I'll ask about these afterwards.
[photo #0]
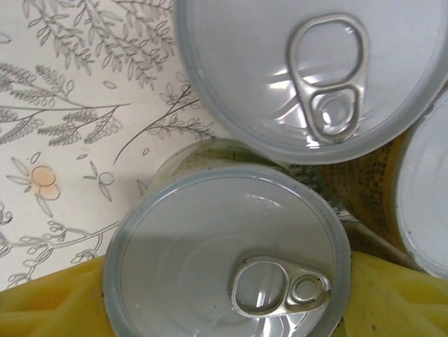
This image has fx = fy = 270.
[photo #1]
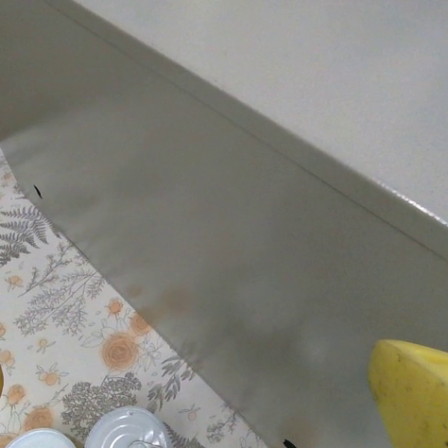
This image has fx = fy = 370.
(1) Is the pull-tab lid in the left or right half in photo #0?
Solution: right
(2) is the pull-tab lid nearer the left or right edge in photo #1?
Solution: left
